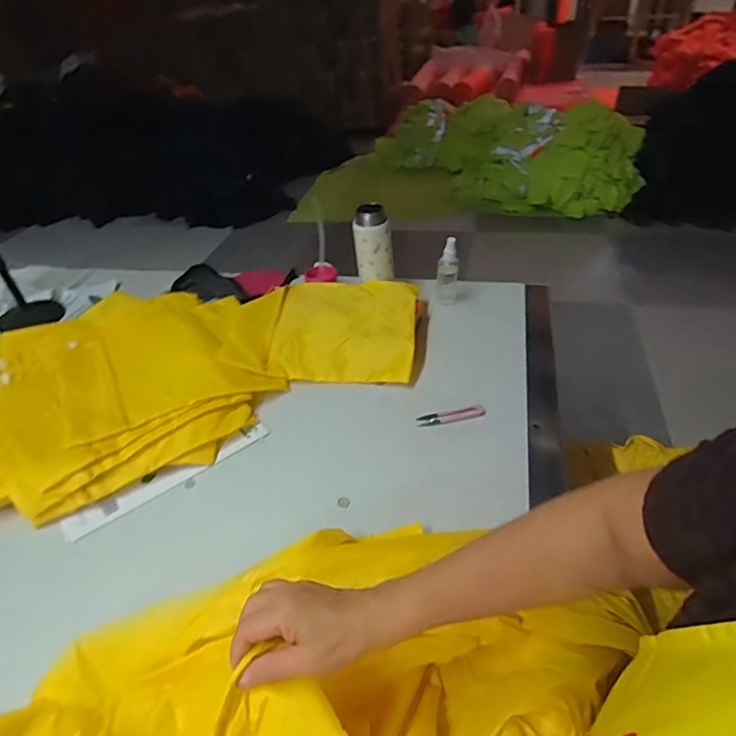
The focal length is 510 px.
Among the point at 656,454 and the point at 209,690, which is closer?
the point at 209,690

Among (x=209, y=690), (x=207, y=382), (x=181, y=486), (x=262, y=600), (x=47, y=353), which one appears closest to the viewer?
(x=262, y=600)

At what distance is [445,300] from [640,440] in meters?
0.627

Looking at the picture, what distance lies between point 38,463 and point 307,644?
53.0 cm

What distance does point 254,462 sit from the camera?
0.744 m

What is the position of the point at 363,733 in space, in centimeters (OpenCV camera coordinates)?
(-0.4, 31.5, 43.6)

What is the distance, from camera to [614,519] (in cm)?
36.6

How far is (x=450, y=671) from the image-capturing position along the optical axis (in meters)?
0.491

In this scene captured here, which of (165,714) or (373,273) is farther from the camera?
(373,273)

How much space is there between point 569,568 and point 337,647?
179 millimetres

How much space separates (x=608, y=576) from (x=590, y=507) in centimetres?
5.0

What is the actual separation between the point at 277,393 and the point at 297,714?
20.92 inches

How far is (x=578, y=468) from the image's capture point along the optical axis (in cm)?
116.6

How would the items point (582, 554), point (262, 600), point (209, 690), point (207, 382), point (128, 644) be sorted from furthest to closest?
point (207, 382), point (128, 644), point (209, 690), point (262, 600), point (582, 554)

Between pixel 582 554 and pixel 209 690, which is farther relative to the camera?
pixel 209 690

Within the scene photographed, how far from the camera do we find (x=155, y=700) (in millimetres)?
494

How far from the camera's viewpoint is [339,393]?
0.820 m

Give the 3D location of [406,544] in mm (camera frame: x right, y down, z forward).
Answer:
(40, 184, 528)

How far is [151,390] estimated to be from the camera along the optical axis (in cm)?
81.7

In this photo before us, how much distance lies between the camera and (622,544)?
1.185ft

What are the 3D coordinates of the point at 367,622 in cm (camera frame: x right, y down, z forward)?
(0.0, 18.9, 37.7)

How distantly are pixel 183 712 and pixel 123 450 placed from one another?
1.240 feet

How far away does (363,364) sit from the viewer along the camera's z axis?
861mm
